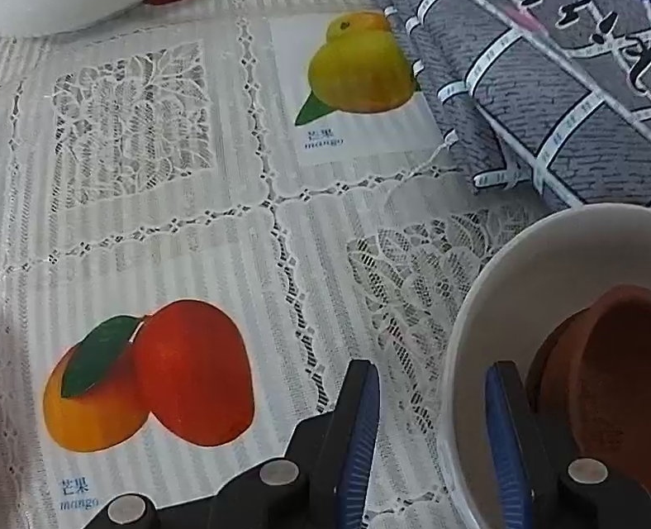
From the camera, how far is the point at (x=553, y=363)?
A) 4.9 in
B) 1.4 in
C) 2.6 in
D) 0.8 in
A)
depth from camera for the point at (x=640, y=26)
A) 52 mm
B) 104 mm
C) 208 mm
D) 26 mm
C)
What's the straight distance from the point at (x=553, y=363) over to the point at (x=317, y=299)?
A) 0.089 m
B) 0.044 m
A)
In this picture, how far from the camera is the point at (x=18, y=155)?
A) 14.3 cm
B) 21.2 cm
B)
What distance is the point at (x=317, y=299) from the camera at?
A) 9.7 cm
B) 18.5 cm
B)
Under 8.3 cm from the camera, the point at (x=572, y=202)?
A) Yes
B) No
B)
